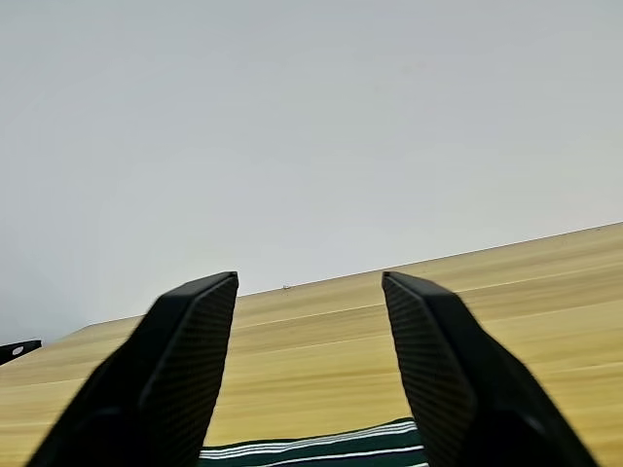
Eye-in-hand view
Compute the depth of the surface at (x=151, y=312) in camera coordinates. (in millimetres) about 68 mm
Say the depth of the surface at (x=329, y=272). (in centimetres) about 73.4 cm
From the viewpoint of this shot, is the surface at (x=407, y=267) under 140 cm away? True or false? true
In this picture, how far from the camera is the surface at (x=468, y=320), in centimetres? about 6.6 cm
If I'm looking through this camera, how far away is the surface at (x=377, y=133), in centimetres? about 63.6 cm
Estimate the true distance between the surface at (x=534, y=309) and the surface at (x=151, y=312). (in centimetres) about 43.1 cm
